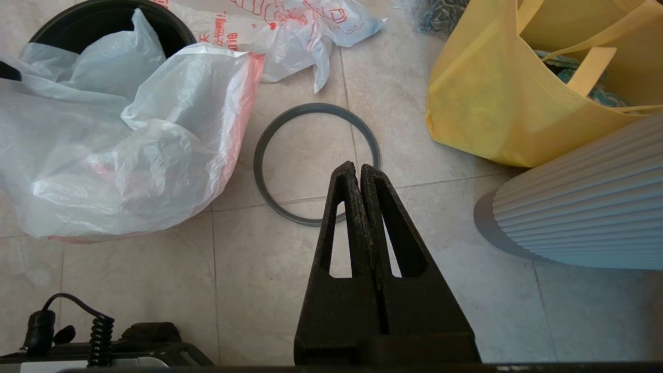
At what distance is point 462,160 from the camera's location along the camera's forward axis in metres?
0.678

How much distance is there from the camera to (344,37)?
694 millimetres

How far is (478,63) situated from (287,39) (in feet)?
1.188

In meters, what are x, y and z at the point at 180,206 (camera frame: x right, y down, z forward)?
(-0.201, 0.024, 0.437)

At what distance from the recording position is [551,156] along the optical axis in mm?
489

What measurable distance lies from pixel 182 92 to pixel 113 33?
17.0cm

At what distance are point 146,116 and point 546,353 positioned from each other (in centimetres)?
77.3

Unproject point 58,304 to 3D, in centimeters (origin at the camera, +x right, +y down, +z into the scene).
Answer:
(-53.6, 22.6, 63.9)

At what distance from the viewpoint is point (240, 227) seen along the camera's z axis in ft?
2.181

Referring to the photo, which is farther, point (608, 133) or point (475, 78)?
point (475, 78)

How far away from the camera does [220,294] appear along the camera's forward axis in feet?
2.097

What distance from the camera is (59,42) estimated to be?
46.5 cm

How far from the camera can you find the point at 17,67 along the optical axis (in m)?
0.421

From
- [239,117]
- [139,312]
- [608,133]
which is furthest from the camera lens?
[139,312]

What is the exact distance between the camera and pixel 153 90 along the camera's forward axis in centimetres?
44.0

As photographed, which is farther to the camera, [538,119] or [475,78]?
[475,78]

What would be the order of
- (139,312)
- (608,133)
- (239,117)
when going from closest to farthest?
1. (608,133)
2. (239,117)
3. (139,312)

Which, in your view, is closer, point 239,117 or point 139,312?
point 239,117

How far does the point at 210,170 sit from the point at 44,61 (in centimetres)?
26.9

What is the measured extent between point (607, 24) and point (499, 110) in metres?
0.164

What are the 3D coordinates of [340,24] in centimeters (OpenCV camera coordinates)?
(1.5, -33.7, 67.2)

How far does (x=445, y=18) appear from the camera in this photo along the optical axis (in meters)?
0.687

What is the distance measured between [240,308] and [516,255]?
538 mm
